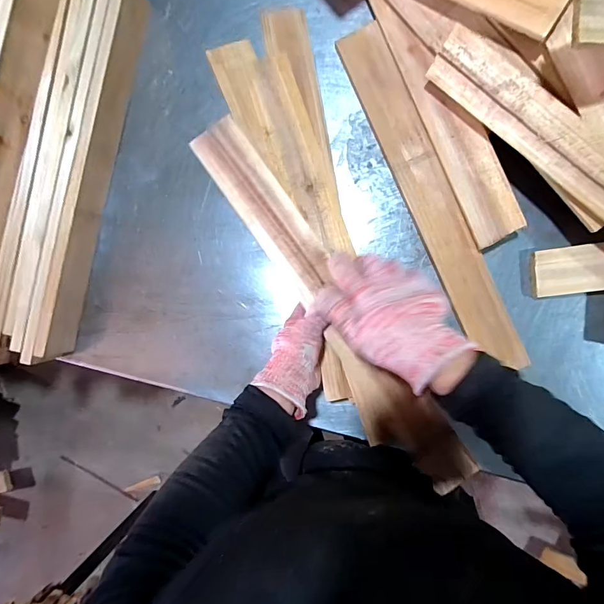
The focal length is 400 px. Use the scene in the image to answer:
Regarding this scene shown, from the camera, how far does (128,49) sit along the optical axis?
1.742 feet

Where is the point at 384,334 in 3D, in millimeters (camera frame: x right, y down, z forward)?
(75, 29, 353)

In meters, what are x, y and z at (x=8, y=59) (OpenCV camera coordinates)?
(-0.319, -0.266, 0.461)

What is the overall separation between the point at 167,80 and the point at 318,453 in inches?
20.46

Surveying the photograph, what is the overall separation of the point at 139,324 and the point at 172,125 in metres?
0.277

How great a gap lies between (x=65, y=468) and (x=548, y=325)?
1505 millimetres

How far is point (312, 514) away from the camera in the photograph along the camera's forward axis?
0.227 metres

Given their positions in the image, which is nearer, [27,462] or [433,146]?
[433,146]

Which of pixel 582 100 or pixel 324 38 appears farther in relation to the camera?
pixel 324 38

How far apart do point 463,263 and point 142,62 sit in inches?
19.89

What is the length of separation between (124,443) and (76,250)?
1.103m

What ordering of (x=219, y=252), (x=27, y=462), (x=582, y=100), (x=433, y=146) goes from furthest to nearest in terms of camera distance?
(x=27, y=462) > (x=219, y=252) > (x=433, y=146) > (x=582, y=100)

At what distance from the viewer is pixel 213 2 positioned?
54.3cm

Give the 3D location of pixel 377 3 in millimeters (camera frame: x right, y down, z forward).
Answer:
(95, -374, 493)

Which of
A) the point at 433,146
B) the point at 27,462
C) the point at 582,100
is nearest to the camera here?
the point at 582,100

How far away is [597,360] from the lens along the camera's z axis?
0.485 meters

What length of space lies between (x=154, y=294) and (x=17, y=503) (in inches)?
51.15

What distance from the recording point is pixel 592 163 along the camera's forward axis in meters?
0.398

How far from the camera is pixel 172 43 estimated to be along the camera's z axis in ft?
1.794

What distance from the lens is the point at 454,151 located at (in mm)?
478

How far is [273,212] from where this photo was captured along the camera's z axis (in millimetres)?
465

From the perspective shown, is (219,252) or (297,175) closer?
(297,175)

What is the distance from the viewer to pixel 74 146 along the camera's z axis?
0.507 metres
